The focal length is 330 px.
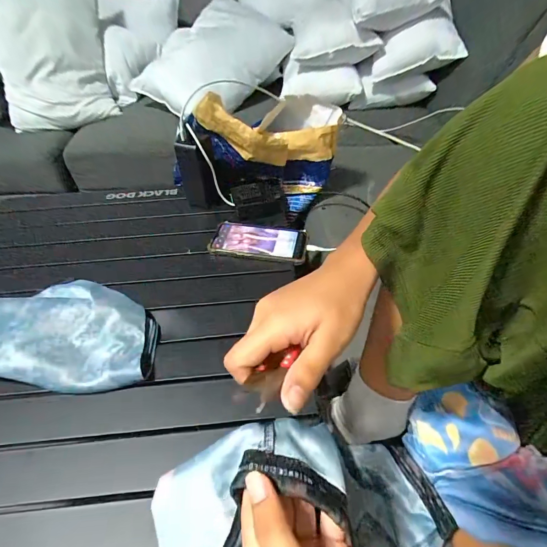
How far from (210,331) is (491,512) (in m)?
0.371

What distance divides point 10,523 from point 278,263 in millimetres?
429

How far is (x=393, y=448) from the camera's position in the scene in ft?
1.306

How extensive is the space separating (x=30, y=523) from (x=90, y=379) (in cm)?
13.7

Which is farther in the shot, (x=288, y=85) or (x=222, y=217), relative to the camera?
(x=288, y=85)

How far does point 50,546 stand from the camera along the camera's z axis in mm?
299

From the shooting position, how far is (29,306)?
0.427m

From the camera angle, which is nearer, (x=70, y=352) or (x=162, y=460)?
(x=162, y=460)

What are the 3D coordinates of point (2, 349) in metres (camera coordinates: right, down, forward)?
(-0.321, 0.090, 0.389)

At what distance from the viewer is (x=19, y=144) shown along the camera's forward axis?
1063mm

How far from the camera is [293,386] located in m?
0.190

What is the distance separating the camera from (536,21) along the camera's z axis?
30.53 inches

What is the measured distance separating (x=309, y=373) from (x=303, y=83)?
1.116 meters

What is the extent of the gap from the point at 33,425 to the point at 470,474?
479 millimetres

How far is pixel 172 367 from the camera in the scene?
41.9 centimetres

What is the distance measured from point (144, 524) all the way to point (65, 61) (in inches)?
56.08

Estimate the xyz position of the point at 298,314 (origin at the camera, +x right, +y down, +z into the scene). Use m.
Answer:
(0.017, 0.027, 0.223)

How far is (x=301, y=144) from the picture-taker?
645 mm

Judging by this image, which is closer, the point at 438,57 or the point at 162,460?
the point at 162,460

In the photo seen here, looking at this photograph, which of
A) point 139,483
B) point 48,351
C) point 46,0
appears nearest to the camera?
point 139,483

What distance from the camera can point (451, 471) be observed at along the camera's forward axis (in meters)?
0.350

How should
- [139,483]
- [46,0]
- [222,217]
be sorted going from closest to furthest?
[139,483] < [222,217] < [46,0]

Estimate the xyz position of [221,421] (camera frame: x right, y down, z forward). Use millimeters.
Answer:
(-59, 169, 374)
